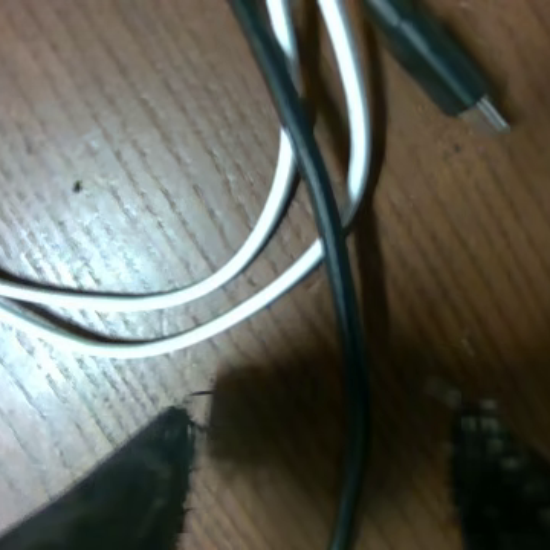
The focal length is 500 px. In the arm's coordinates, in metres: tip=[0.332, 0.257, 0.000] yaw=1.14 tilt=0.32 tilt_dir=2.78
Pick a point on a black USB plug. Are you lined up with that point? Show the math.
Black USB plug: pixel (428, 52)
Where the gripper would land: (310, 433)
Offset right in the picture ≈ 0.019 m
Offset up in the picture ≈ 0.073 m
Picture right, in the arm's axes = (cos(yaw), sin(yaw)) = (cos(1.14), sin(1.14)) = (0.418, 0.909)
Picture up, in the arm's axes = (-sin(yaw), cos(yaw)) = (-0.909, 0.418)
Move = offset right × picture right + offset up × picture up = 0.019 × (0.418, 0.909) + 0.073 × (-0.909, 0.418) = (-0.058, 0.048) m
New position = tip + move = (0.332, 0.257) + (-0.058, 0.048) = (0.274, 0.305) m
Length of the move = √((-0.058)² + 0.048²) = 0.075 m
Lined up (within 0.02 m)? 0.075 ≥ 0.02, so no
